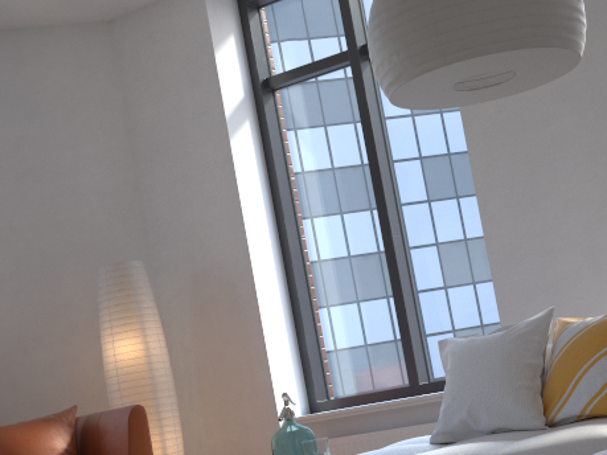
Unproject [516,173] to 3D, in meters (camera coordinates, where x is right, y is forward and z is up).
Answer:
(1.00, 5.55, 0.25)

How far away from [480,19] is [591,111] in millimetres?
2507

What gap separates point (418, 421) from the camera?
5.90m

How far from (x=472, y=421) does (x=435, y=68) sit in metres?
1.69

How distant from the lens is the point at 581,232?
5388 millimetres

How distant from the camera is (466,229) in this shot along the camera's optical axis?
6.16 m

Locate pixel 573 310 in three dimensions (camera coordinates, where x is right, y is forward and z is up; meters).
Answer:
(1.24, 5.39, -0.38)

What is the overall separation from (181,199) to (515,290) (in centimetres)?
197

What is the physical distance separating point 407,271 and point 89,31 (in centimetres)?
227

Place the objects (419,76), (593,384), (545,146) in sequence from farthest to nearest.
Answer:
1. (545,146)
2. (593,384)
3. (419,76)

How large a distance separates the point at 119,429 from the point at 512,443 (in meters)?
2.13

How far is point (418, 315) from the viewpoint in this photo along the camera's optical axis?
6.26 meters

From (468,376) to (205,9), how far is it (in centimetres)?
294

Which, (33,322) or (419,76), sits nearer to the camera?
(419,76)

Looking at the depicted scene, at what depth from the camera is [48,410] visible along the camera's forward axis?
628 cm

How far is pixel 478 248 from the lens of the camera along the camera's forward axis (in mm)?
6120

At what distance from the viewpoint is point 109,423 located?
5.38 m

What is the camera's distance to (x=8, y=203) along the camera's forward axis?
6.44 meters

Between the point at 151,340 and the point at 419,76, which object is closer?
the point at 419,76

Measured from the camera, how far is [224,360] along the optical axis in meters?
6.31

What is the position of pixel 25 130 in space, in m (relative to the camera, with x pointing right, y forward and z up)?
(-1.54, 6.54, 0.53)

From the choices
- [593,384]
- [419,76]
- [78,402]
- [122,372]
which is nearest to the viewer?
[419,76]

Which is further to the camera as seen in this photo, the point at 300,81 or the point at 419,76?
the point at 300,81
